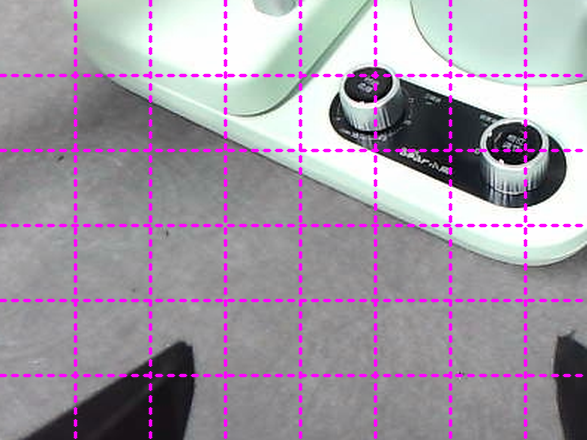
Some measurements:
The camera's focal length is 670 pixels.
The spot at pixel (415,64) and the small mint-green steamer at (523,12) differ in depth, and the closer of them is the small mint-green steamer at (523,12).
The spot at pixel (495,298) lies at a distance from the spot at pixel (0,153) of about 36 centimetres.
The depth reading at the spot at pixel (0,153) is 50 centimetres.
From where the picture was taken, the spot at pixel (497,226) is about 31 centimetres away.
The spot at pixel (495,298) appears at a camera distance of 35 centimetres.
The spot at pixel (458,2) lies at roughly 33 centimetres from the camera.
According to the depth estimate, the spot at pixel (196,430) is 36 centimetres from the camera.
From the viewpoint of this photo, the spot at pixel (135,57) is 41 centimetres away.
